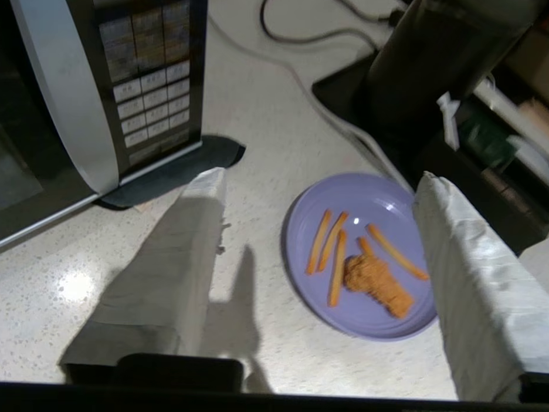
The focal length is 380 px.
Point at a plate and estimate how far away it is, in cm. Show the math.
Pixel: (360, 194)
Edge pixels: (339, 174), (371, 339)
Apparent span = sqrt((371 - 339)**2 + (339 - 174)**2) = 168 px
Actual span ~ 17.3 cm
Depth = focal length * actual span / apparent span = 380 * 17.3 / 168 = 39.1 cm
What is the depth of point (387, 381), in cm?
36.4
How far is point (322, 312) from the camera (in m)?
0.36
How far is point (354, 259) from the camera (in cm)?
38.7
